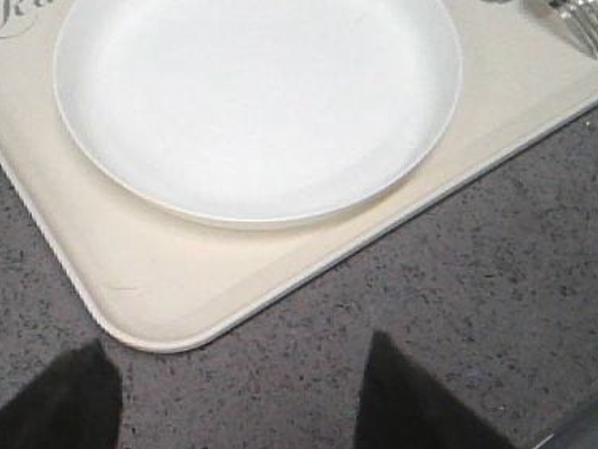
Q1. How far does the spot at pixel (422, 338) lie from the point of view of this shot, in mm? Roughly is fine.
A1. 300 millimetres

Q2. Camera-to-spot at pixel (597, 435) range, in mm? Roughly is fine.
A2. 283 millimetres

Q3. If I'm looking through this camera, how far away is the spot at pixel (266, 437), in mm? Roughly is fine.
A3. 278 millimetres

